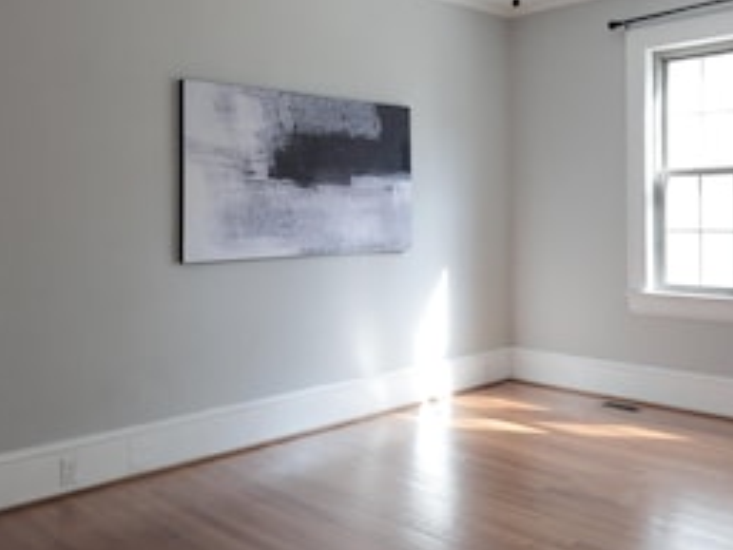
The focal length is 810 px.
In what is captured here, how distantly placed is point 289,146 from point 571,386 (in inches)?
102

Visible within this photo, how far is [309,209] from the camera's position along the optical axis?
4732mm

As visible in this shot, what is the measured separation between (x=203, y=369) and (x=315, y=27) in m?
2.02

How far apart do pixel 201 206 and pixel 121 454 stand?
125cm

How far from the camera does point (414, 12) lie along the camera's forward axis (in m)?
5.25

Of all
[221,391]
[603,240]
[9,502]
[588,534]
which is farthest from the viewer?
[603,240]

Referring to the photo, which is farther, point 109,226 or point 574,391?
point 574,391

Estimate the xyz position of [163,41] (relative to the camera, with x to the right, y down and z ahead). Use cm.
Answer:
(-97, -116, 416)

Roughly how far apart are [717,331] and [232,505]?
116 inches

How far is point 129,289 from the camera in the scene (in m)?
4.13

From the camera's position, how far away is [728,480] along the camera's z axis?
3636 mm

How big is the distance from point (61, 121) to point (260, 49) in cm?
115

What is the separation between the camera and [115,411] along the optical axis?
4.11 m

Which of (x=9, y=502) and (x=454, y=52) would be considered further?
(x=454, y=52)

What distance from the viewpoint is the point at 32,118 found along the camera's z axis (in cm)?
379

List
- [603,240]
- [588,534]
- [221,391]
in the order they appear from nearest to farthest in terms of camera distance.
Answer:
[588,534] < [221,391] < [603,240]

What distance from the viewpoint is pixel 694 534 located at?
307 centimetres

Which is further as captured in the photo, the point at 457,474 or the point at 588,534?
the point at 457,474

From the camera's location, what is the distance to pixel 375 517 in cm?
347

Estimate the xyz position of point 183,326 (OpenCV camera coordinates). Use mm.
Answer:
(-886, 249, 4318)

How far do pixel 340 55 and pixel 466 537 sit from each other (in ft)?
9.56

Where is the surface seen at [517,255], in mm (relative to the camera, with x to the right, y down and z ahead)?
(1146, -154, 5933)

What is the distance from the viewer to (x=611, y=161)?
5.25 m
